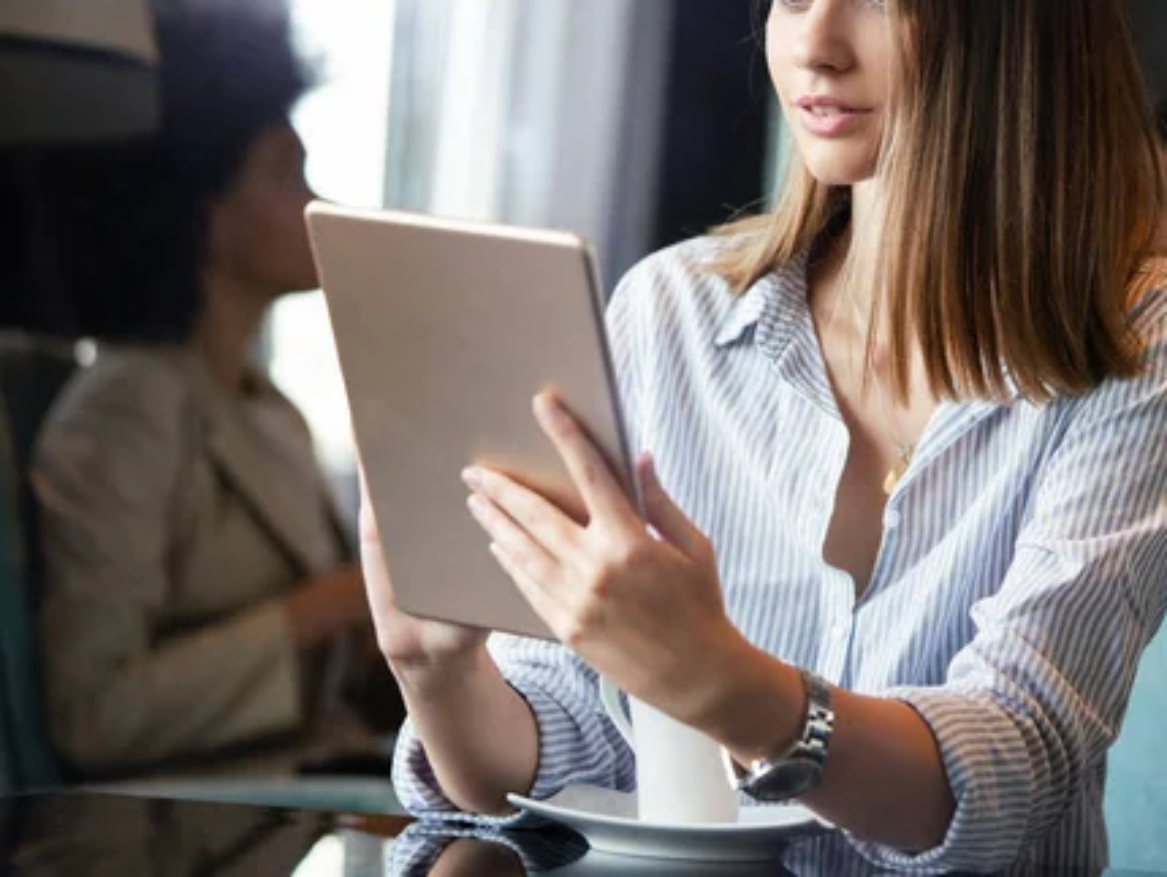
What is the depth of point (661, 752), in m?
1.584
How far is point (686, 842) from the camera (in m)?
1.555
